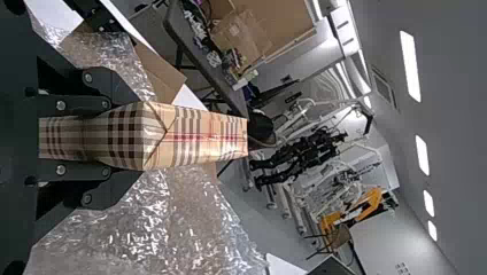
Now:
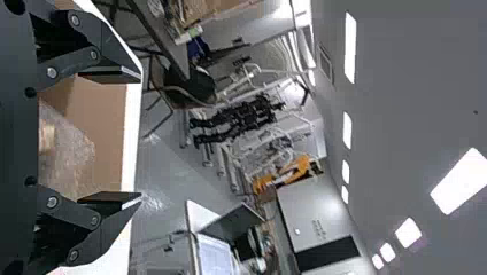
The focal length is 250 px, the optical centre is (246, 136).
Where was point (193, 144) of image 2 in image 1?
[255, 187]
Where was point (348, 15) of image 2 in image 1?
[403, 33]
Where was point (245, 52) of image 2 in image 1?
[295, 88]
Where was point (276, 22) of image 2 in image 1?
[323, 55]
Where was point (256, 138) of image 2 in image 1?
[318, 173]
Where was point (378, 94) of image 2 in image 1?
[457, 110]
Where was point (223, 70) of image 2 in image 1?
[276, 109]
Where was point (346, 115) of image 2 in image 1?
[418, 138]
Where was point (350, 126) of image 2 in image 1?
[426, 150]
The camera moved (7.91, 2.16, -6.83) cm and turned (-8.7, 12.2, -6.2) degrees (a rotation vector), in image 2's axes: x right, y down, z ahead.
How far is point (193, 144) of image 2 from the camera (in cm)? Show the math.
In image 1: (255, 187)
Lens distortion: small
Without the rotation = (255, 187) rotated by (8.7, -12.2, 6.2) degrees = (198, 147)
Disparity in x = 198 - 193 = 5 px, too small to triangulate
Estimated depth ≈ 343.7 cm
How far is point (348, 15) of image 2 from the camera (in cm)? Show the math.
In image 1: (403, 33)
Lens distortion: small
Without the rotation = (403, 33) rotated by (8.7, -12.2, 6.2) degrees = (356, 14)
Disparity in x = 356 - 348 = 8 px, too small to triangulate
Estimated depth ≈ 362.1 cm
